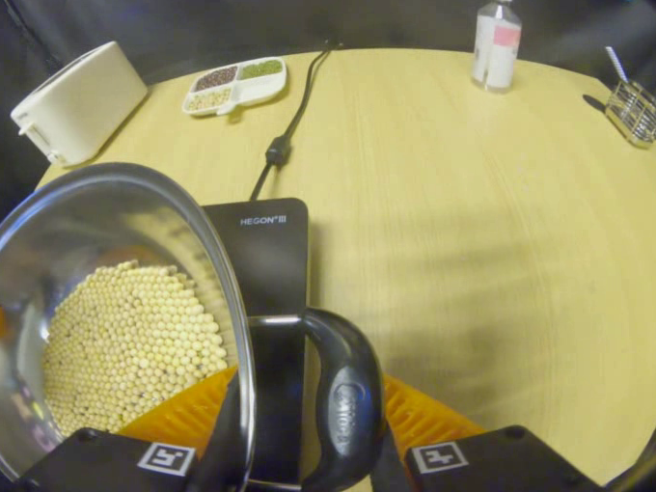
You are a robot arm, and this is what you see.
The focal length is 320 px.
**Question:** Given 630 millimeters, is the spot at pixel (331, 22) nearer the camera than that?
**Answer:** yes

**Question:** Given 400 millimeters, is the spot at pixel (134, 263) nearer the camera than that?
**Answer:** yes

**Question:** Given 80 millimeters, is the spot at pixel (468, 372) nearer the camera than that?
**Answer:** no

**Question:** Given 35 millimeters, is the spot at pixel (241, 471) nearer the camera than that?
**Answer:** no

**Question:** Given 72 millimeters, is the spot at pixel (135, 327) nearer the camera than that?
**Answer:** no

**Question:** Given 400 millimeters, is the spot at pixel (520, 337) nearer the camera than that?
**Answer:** yes

